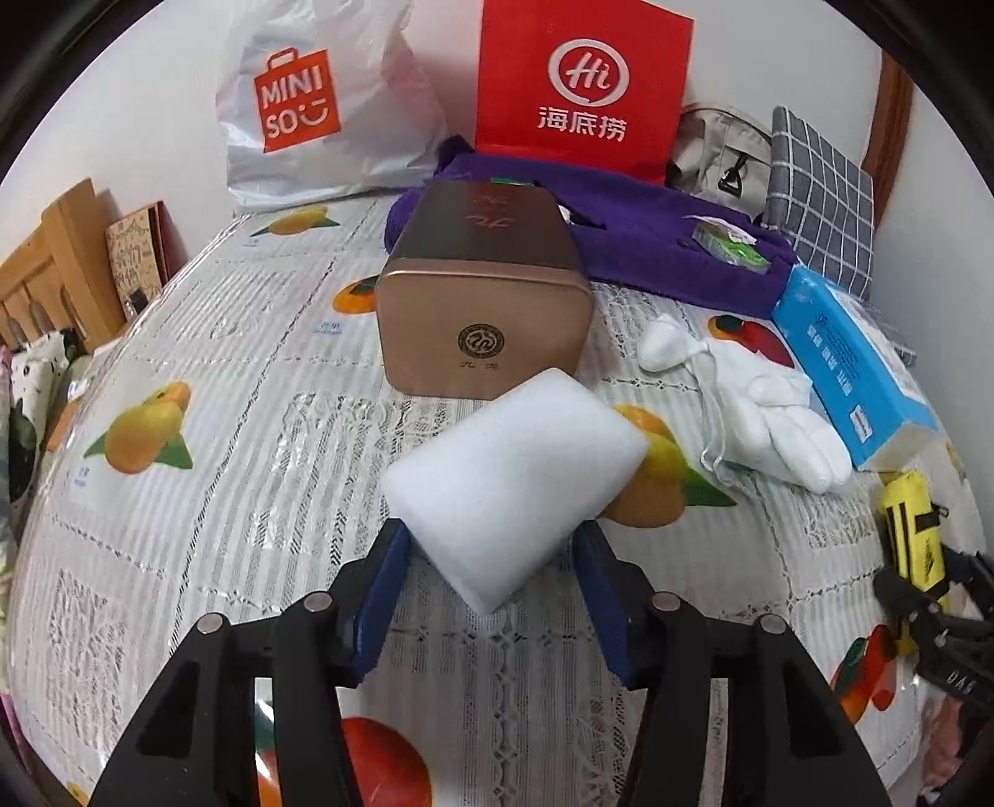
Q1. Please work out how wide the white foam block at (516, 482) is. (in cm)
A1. The white foam block at (516, 482): about 5.0 cm.

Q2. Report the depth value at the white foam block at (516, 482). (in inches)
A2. 4.5 in from the camera.

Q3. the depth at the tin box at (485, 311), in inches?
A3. I'd say 5.2 in.

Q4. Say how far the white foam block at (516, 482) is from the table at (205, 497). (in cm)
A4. Straight line: 12.8 cm.

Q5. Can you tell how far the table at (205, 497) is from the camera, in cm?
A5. It's about 12.6 cm away.

